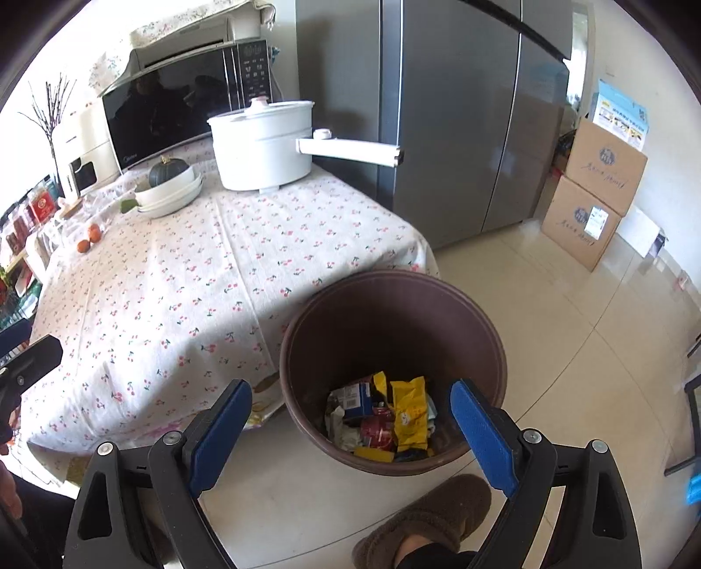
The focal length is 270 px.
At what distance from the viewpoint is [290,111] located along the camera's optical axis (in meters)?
0.402

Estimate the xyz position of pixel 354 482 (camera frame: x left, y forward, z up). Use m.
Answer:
(-0.004, 0.431, -0.328)

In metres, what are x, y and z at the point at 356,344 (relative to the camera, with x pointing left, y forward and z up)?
(-0.007, 0.443, -0.061)

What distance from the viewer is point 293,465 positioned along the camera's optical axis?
17.62 inches

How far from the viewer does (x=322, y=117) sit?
2.288 feet

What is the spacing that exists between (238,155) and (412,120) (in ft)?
1.172

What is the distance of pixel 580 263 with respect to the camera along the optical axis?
86.1 centimetres

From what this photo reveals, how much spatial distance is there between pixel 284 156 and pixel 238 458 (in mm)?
610

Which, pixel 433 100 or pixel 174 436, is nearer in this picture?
pixel 174 436

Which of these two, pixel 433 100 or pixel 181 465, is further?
pixel 433 100

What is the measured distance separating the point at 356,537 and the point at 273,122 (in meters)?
0.779

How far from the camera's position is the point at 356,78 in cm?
46.7

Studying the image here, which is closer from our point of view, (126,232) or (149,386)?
(149,386)

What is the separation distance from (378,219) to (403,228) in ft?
0.145

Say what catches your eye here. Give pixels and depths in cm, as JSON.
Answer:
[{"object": "grey fridge", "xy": [460, 110], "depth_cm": 46.8}, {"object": "brown round trash bin", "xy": [394, 307], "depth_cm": 39.7}]

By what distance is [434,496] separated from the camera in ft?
1.178

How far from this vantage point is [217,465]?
7.2cm

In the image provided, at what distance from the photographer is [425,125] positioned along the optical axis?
0.467m
